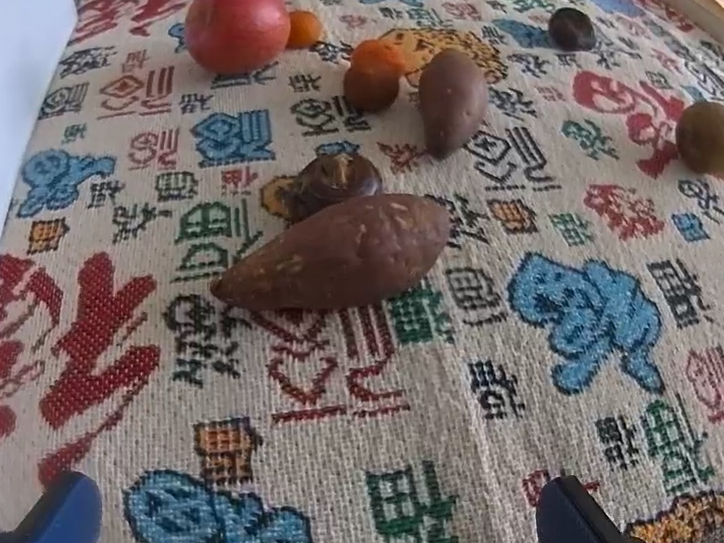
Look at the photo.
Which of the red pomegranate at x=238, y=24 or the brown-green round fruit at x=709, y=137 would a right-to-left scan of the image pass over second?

The red pomegranate

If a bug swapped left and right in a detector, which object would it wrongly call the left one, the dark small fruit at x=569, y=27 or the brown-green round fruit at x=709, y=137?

The brown-green round fruit

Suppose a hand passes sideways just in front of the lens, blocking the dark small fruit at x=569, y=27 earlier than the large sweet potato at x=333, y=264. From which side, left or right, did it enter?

Right

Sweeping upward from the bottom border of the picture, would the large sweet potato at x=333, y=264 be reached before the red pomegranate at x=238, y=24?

Yes

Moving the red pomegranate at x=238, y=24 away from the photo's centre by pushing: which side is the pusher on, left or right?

Right

